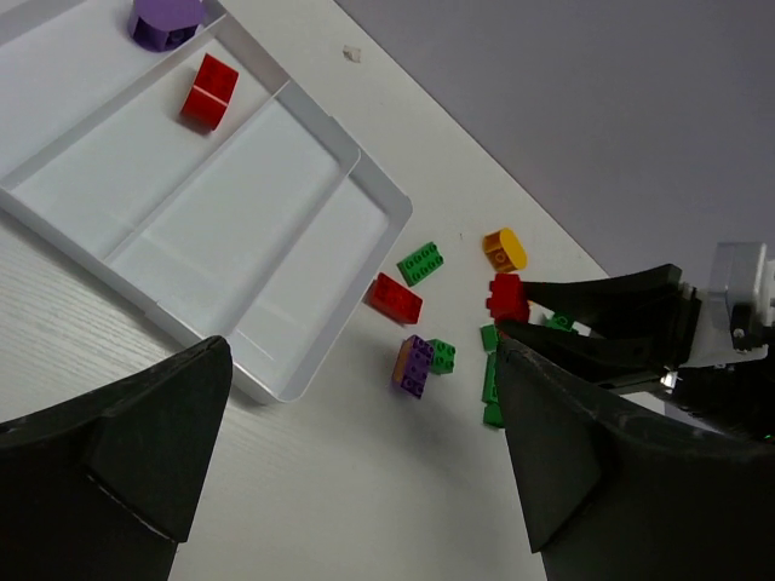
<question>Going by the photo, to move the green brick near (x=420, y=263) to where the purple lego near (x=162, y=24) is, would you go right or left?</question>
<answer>Left</answer>
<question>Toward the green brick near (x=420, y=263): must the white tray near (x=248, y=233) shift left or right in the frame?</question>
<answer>Right</answer>
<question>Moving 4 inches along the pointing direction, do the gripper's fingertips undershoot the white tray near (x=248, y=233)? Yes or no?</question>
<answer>Yes</answer>
